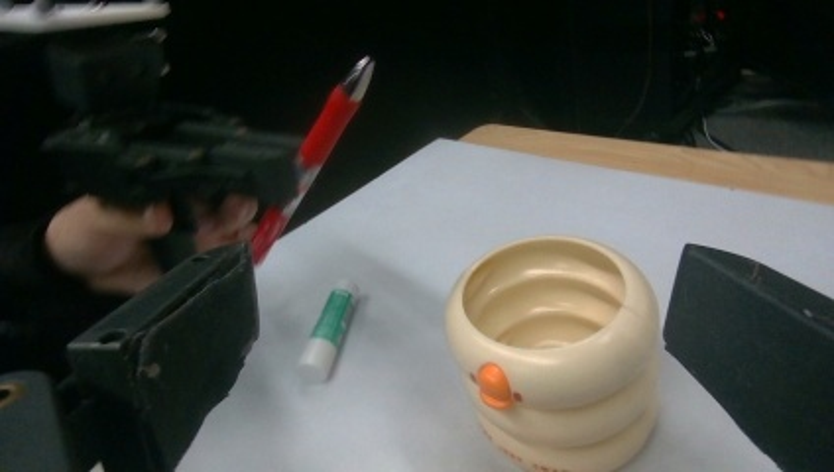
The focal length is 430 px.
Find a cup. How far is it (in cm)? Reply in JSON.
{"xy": [553, 319], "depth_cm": 27.1}
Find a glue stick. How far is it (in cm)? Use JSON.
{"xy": [319, 354], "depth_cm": 33.0}
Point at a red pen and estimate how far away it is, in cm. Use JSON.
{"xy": [343, 103], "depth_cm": 17.1}
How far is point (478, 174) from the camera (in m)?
0.538
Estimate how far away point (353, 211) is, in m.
0.557
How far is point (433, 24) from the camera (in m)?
1.259
